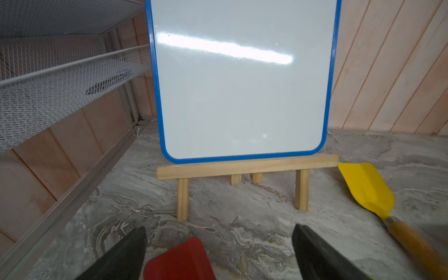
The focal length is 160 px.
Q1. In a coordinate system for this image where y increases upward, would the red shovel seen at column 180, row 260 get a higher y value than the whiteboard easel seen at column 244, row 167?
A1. no

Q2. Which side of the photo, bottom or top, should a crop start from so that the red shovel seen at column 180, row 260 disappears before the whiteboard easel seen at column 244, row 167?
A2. bottom

